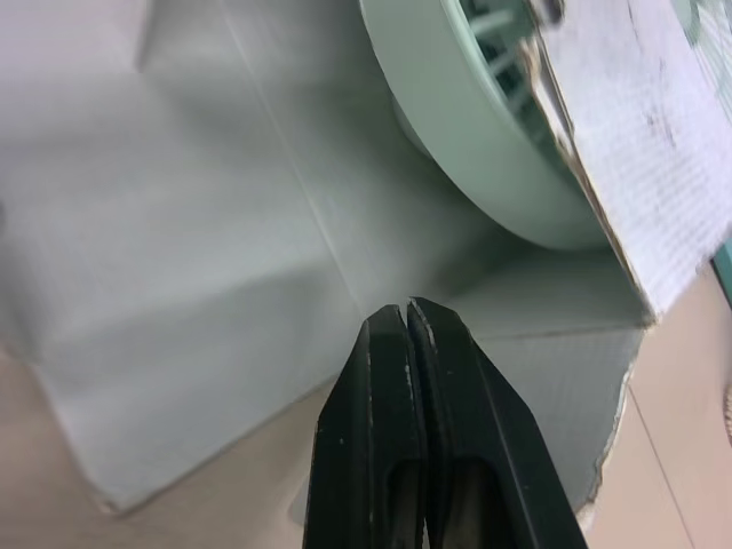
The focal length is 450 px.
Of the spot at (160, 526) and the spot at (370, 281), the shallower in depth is the spot at (160, 526).
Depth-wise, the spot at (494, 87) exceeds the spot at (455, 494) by 26 millimeters.
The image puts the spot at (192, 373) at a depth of 113 millimeters.
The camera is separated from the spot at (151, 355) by 109 millimeters.
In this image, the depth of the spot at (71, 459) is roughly 96 millimeters.
